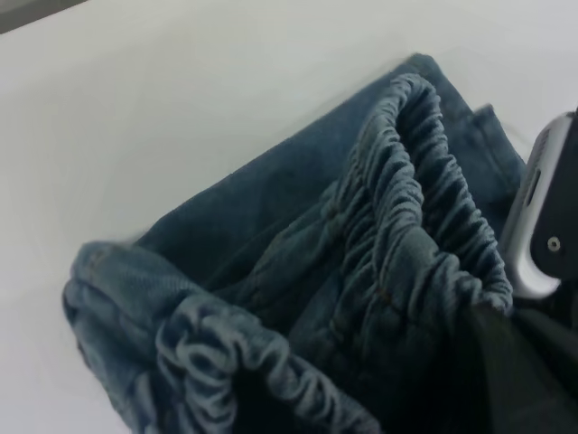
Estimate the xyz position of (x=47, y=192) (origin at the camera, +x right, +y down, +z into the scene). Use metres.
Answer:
(-0.152, -0.019, 0.342)

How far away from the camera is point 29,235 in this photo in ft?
1.101

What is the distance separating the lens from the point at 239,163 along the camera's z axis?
1.215ft

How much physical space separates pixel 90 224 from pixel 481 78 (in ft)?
0.973

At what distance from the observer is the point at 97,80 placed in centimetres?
36.5

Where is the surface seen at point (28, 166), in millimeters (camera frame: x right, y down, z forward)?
(-163, -35, 343)

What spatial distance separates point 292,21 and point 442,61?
116mm

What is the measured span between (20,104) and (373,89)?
9.11 inches

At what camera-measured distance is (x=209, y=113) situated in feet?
1.218

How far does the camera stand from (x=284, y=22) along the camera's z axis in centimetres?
39.4

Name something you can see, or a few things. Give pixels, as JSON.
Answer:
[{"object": "gathered elastic waistband", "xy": [424, 218]}]

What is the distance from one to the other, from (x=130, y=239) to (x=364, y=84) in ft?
0.638

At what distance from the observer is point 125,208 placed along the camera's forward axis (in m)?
0.349

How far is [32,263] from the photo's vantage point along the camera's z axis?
1.093 ft

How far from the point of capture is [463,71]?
0.415 metres
